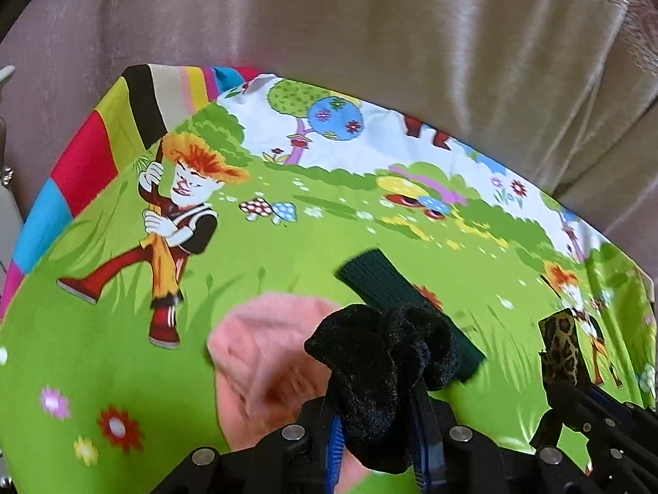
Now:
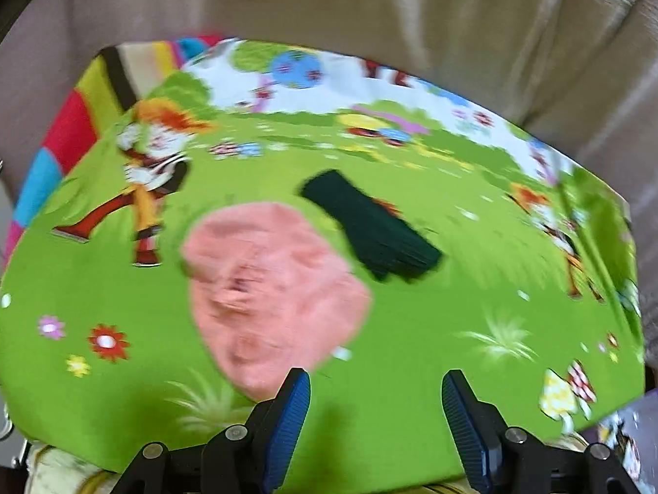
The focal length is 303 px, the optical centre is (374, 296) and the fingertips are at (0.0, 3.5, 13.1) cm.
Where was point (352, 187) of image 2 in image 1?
[394, 272]
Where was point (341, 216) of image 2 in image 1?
[383, 308]
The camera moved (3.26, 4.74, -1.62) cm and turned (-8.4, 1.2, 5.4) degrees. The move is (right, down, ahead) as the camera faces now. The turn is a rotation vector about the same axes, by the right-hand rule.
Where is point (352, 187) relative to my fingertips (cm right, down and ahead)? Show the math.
Match in image 1: (394, 272)
Lens distortion: too large to triangulate
Depth ~ 30.3 cm
Right of the camera ~ -2.3 cm
Down from the camera ~ -11.3 cm
Offset = (right, down, depth) - fingertips = (-2.3, -11.3, 30.3) - (0.0, 3.5, 13.1) = (-2.3, -14.8, 17.2) cm
Would the fingertips close on that exact spot? no
